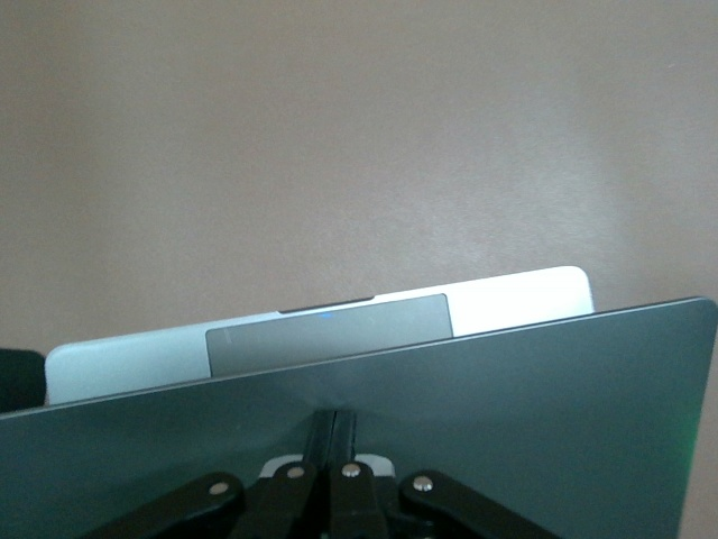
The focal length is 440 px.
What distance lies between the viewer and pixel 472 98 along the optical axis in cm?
26.6

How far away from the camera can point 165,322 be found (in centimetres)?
24.2

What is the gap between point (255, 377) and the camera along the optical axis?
0.516ft

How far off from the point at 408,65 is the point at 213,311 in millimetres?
188

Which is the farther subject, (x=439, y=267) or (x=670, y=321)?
(x=439, y=267)

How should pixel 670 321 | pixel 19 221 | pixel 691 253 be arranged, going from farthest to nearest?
pixel 691 253 > pixel 19 221 > pixel 670 321

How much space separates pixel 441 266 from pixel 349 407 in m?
0.120

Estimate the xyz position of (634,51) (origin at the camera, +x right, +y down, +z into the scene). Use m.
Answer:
(0.174, -0.143, 0.276)

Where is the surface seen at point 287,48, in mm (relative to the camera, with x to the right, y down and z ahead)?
(-45, -137, 262)

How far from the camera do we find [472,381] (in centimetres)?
16.0

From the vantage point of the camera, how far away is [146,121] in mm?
252

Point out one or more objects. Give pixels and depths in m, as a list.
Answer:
- trackpad (332,337): 0.244 m

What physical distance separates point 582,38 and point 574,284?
158 millimetres

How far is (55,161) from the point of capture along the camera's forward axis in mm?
247

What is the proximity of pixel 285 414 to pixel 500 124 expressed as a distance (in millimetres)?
211

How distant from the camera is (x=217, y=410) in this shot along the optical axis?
0.522 feet

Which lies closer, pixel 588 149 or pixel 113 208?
pixel 113 208

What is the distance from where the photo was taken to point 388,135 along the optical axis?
0.261m
